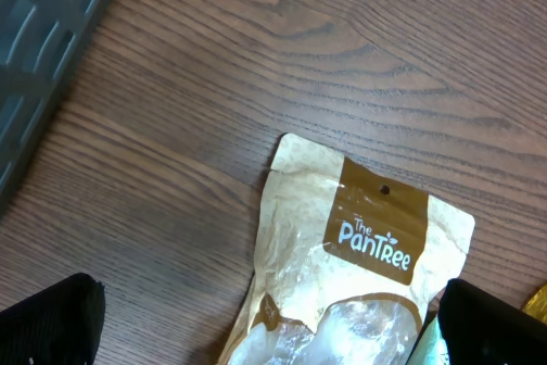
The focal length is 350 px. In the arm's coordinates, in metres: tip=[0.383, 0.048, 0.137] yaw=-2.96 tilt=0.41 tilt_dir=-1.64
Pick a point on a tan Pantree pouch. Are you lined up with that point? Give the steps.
Tan Pantree pouch: pixel (364, 240)
Going straight down, the gripper lands at: (242, 207)
Gap right in the image ≈ 0.072 m
Gap up in the image ≈ -0.015 m
Image right, in the arm's axes = (cos(yaw), sin(yaw)) = (cos(-2.96), sin(-2.96)) = (-0.984, -0.181)
Image up, in the arm's axes = (-sin(yaw), cos(yaw)) = (0.181, -0.984)
Move = gap right × image right + gap up × image up = 0.072 × (-0.984, -0.181) + (-0.015) × (0.181, -0.984) = (-0.074, 0.002) m
Goal = tip + move = (0.383, 0.048) + (-0.074, 0.002) = (0.309, 0.050) m
Distance to move = √((-0.074)² + 0.002²) = 0.074 m
Lined up (within 0.02 m)? 0.074 ≥ 0.02, so no
